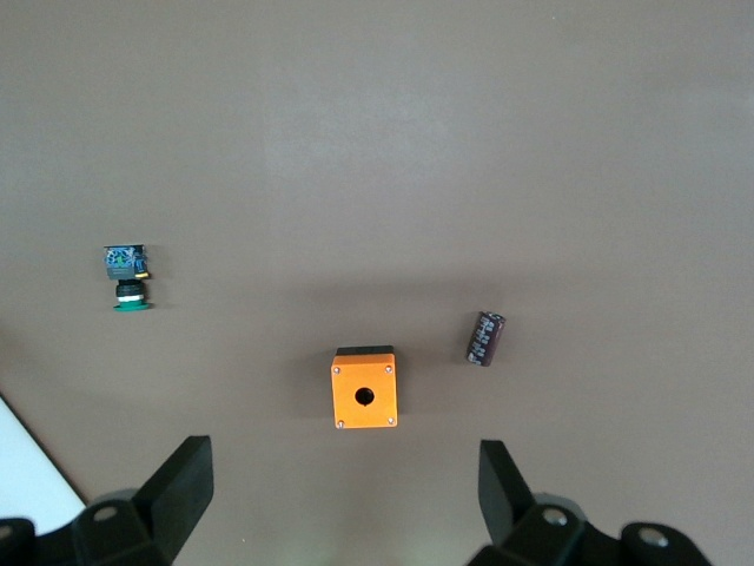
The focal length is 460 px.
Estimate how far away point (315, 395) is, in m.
0.585
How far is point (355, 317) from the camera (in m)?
0.564
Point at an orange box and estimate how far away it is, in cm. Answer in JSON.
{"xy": [362, 372], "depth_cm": 51.4}
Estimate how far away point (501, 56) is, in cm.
50.3
